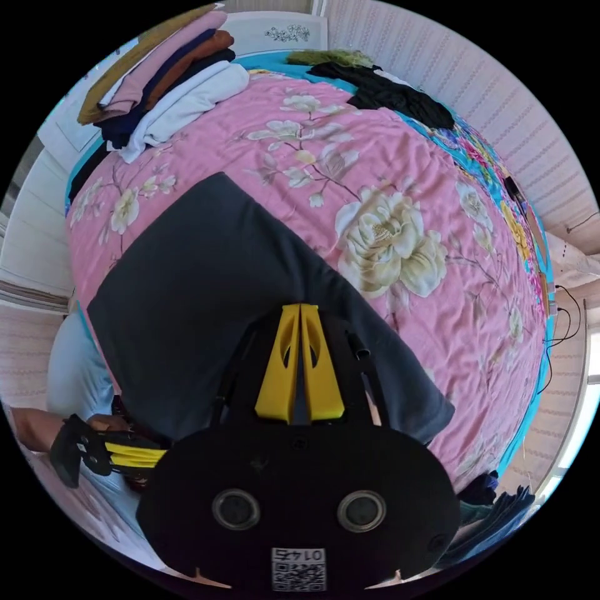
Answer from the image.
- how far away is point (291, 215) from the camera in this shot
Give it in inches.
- Roughly 6.9 inches from the viewpoint.
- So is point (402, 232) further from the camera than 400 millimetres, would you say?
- No.
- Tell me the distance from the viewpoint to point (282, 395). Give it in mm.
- Its depth is about 64 millimetres.
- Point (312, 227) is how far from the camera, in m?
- 0.177 metres.
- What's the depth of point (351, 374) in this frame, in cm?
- It's 7.2 centimetres away.
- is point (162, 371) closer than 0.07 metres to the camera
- No.
